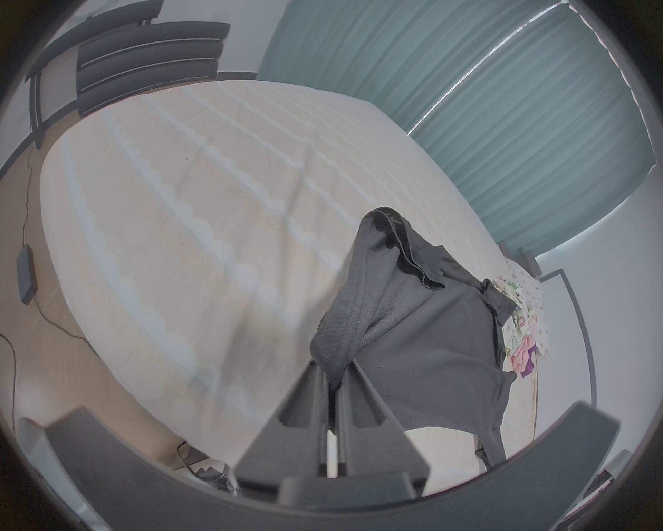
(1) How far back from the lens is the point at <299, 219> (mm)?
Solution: 191
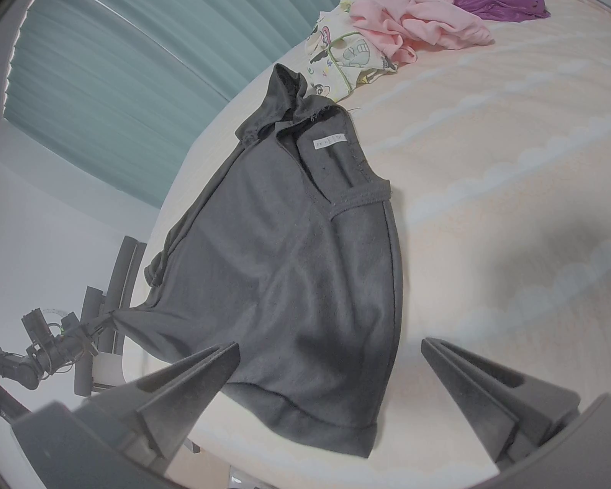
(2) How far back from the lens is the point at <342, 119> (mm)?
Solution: 195
